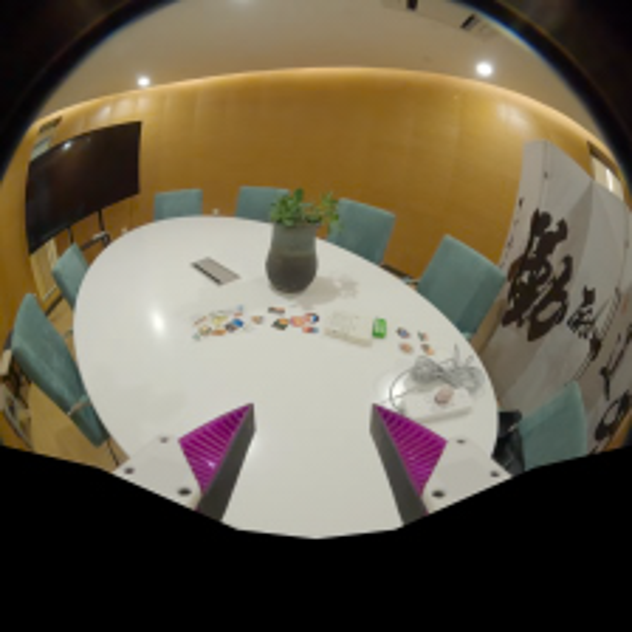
Comparing how far the large white oval table at x=170, y=368 and the warm orange wooden wall at x=339, y=142 are from the camera, the nearer is the large white oval table.
The photo places the green leafy plant at x=289, y=210 at a depth of 76.7 cm.
The depth of point x=495, y=260 is 200.2 cm.
Judging by eye, point x=244, y=317 is 82.4 cm from the camera.
The photo places point x=424, y=241 at a depth of 252.2 cm.
Measured from the camera, point x=277, y=286 is 94.0 cm away.
Along the camera's viewing axis, point x=272, y=390 is 60.5 cm out.
The distance from the camera to point x=382, y=379 is 67.5 cm.
